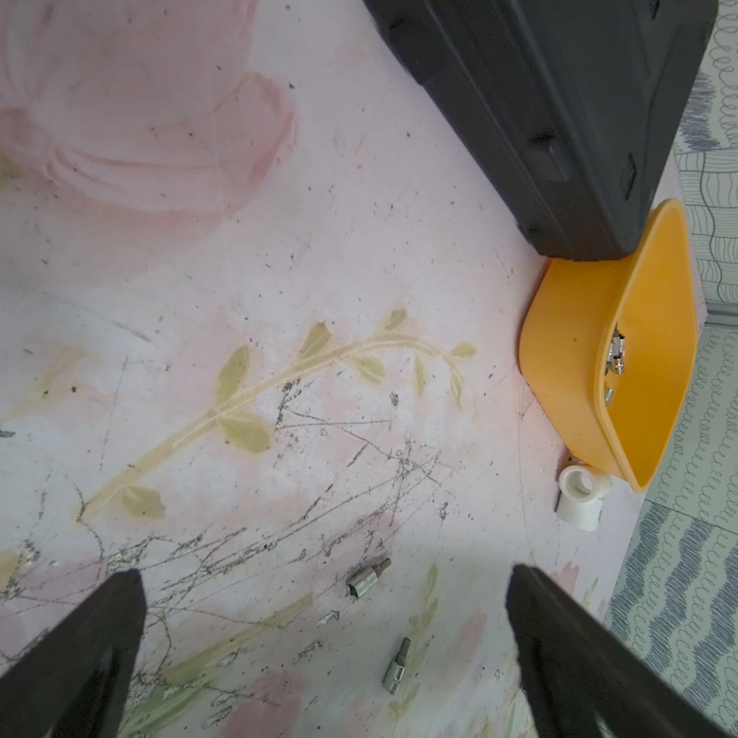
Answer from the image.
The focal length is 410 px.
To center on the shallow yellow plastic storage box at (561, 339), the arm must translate right.
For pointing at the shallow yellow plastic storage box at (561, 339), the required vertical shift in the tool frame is down.
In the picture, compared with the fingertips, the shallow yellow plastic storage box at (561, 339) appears higher.
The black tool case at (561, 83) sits 21 cm from the gripper's fingertips.
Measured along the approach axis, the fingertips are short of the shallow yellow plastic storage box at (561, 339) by 20 cm.
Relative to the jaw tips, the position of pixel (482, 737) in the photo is lower.
